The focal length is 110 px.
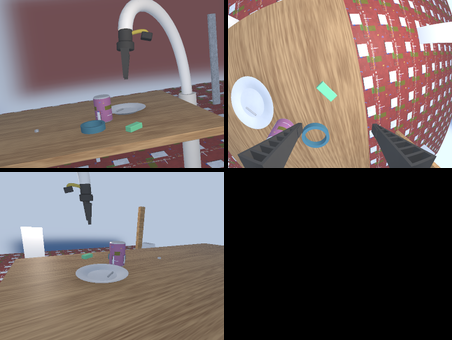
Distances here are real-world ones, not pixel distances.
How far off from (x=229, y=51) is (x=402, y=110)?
1.97 metres

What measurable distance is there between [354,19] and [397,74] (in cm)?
92.5

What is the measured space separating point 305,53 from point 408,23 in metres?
1.74

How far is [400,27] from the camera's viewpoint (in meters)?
1.23

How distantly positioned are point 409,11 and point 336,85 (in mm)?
1899

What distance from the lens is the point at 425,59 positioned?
4.717ft

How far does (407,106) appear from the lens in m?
1.50

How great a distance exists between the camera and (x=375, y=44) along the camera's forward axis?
1.19 m

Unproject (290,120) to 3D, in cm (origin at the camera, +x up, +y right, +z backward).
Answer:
(-12.1, -17.0, -31.9)

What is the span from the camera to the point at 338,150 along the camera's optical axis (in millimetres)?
384

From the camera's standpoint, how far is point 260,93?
0.906 feet

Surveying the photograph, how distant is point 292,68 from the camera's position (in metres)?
0.30

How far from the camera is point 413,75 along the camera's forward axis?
1.42 meters

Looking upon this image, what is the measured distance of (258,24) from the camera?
240 millimetres

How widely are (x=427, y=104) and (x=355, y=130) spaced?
2170mm

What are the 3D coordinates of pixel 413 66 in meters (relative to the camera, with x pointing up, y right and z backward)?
(0.312, 1.160, -1.389)

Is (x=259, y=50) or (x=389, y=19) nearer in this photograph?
(x=259, y=50)

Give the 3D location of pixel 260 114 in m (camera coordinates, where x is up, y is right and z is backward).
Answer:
(-0.097, -0.276, -0.287)

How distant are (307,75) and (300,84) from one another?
0.03 m
